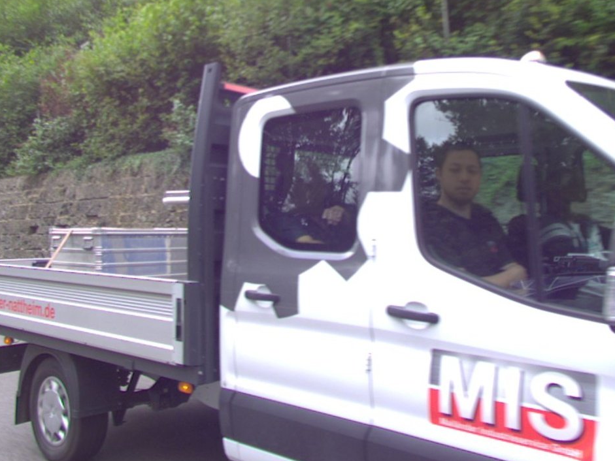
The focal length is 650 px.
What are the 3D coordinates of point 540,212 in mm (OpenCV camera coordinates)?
(1427, -106, 3920)

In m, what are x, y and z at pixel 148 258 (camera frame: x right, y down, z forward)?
(-0.84, 0.14, 3.53)

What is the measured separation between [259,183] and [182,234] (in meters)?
0.62

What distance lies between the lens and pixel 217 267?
3208 mm

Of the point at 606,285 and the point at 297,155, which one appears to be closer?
the point at 606,285

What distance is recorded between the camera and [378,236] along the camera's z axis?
262 centimetres

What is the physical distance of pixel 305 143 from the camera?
2.95m

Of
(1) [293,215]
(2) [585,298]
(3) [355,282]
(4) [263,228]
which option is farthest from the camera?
(3) [355,282]

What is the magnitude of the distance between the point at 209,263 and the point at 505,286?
148 cm

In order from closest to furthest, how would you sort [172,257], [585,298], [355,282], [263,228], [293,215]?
[585,298] → [293,215] → [263,228] → [172,257] → [355,282]

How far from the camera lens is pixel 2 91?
15089mm

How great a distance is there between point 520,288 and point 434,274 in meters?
0.33

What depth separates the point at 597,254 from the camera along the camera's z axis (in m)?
3.57

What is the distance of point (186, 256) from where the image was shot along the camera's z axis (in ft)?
11.1

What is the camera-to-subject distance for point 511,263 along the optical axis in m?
2.58

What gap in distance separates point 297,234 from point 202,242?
0.64 m

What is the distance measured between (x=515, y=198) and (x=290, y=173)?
5.63 feet

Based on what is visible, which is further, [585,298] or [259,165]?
[259,165]

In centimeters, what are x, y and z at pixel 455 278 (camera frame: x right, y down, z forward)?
(55, 17, 239)

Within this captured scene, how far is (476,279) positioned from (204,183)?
5.41ft

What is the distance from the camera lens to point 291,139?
3.02 metres

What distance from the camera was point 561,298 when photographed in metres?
2.30

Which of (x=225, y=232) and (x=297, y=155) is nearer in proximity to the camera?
(x=297, y=155)
